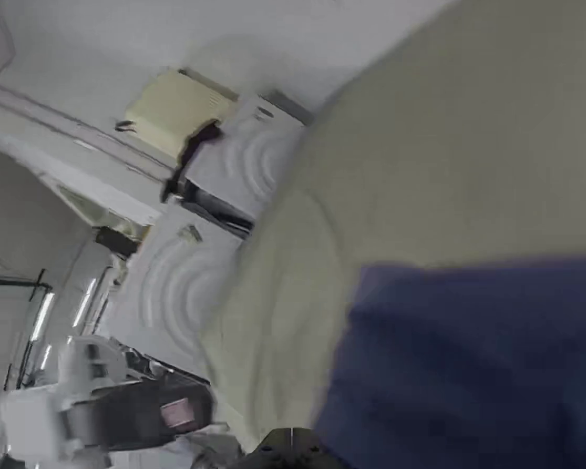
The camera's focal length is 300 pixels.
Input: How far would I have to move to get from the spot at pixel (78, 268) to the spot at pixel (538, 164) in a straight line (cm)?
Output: 614.7
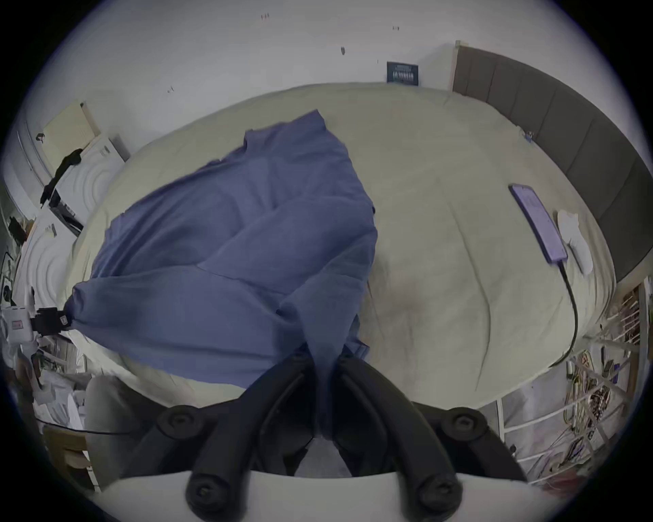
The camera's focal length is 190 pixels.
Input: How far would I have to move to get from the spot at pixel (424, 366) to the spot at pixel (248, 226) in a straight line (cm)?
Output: 23.8
